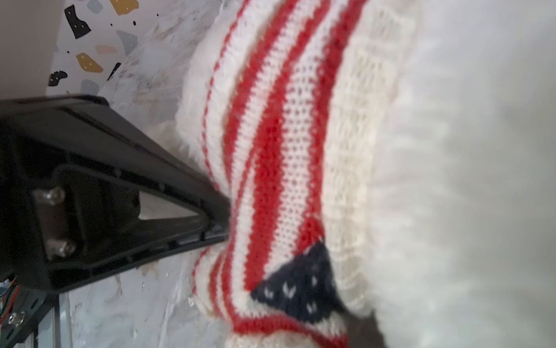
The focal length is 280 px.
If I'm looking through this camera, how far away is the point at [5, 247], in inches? It's 4.3 in away.
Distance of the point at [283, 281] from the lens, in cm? Looks like 8.2 cm.
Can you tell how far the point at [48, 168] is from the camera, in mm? I'd say 102 mm.
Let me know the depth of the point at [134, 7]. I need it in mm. The depth is 560 mm.
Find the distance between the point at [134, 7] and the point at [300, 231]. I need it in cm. approx 62.7 cm
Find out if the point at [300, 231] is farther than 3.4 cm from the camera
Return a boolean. True
